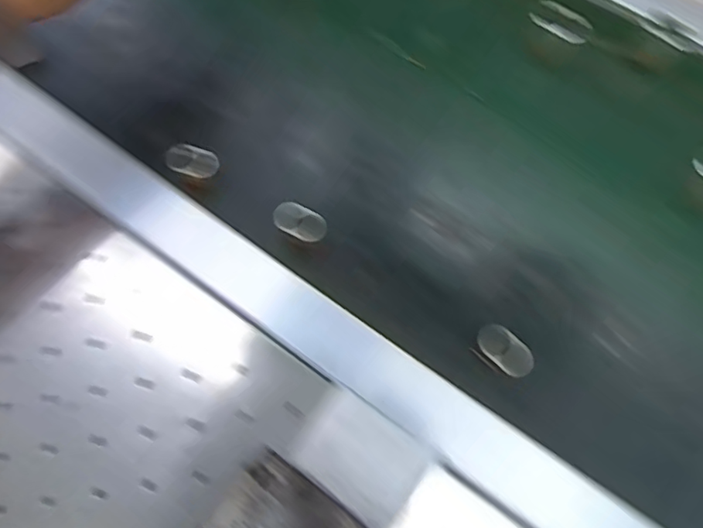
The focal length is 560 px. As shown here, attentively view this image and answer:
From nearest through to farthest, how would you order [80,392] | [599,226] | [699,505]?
[80,392]
[699,505]
[599,226]

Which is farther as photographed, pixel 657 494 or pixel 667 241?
pixel 667 241

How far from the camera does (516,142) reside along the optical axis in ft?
1.575

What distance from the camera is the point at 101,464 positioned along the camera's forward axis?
313mm

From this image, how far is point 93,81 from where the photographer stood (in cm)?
42.8

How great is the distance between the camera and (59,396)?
329mm

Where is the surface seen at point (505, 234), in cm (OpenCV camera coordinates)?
(13.4, -2.6, 49.8)

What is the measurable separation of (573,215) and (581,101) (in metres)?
0.093

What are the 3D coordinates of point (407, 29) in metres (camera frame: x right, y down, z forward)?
(0.044, -0.183, 0.439)

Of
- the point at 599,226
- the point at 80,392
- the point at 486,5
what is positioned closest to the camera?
the point at 80,392

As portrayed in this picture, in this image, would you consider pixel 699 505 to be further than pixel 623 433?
No

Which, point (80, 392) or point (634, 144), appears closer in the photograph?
point (80, 392)

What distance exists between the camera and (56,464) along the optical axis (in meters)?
0.312

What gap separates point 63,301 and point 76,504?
0.397ft

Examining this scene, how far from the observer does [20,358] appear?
0.337 meters

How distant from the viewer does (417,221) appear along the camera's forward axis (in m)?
0.497

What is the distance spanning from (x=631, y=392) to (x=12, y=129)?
1.694 feet

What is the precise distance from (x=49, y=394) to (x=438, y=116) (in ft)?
1.154

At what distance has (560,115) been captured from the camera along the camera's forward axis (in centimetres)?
46.8

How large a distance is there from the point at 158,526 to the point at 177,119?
306 millimetres

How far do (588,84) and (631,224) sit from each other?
0.118 metres

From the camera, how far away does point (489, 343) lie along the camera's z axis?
319 millimetres

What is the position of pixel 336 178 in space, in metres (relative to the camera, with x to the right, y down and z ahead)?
(-0.013, -0.072, 0.476)
